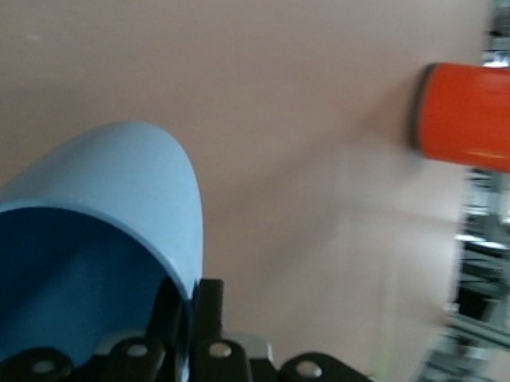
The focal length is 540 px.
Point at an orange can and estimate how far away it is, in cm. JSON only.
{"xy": [477, 115], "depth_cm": 86.0}
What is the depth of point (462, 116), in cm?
87.5
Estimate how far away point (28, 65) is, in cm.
33.4
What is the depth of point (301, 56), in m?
0.599
